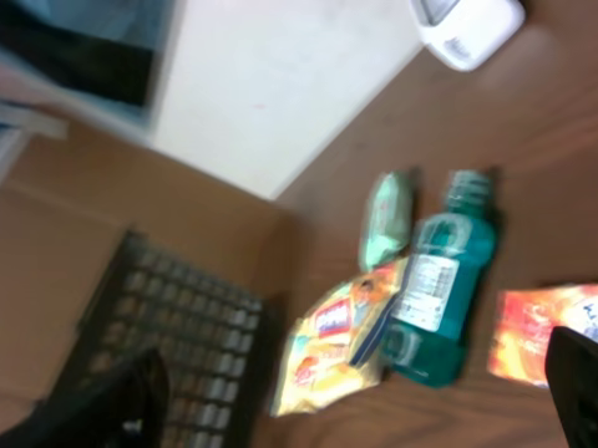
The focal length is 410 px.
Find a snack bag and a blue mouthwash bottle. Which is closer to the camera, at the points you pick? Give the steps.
Snack bag: at (330, 366), depth ≈ 38.5 cm
Blue mouthwash bottle: at (455, 238), depth ≈ 30.8 cm
Depths: 30.8 < 38.5
Answer: blue mouthwash bottle
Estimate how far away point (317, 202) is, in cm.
77.8
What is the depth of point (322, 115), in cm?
79.9
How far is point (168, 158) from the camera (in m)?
1.04
